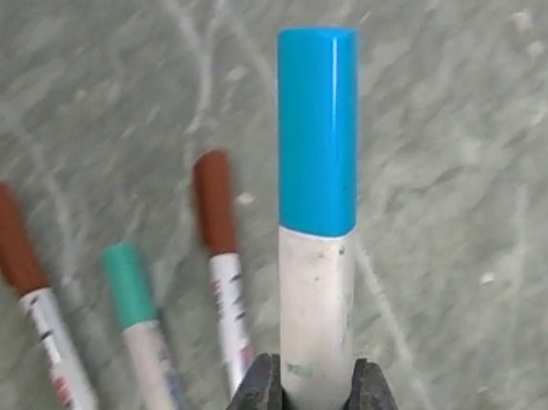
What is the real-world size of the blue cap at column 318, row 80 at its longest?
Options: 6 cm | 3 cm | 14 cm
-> 3 cm
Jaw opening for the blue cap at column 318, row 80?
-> 1 cm
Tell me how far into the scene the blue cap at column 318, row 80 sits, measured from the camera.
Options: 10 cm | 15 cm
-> 10 cm
